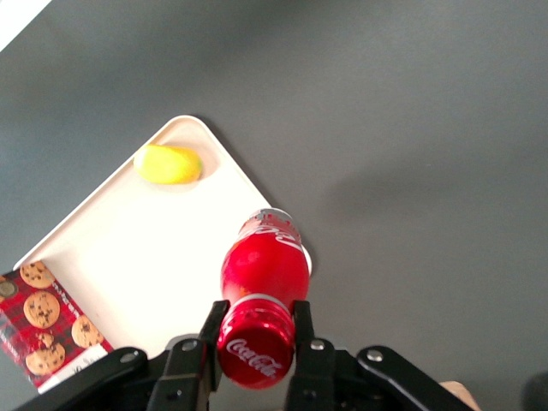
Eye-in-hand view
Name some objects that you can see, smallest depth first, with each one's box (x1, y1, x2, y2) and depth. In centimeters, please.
yellow lemon: [134, 145, 203, 184], 38.4 cm
red cookie package: [0, 261, 112, 393], 42.3 cm
white tray: [15, 116, 269, 358], 45.3 cm

